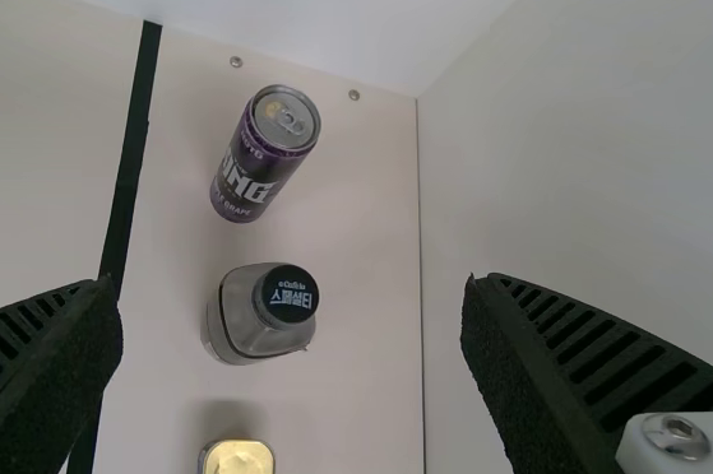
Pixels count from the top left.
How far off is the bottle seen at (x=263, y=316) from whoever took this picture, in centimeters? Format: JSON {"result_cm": 31.4}
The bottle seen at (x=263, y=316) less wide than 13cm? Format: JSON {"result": true}
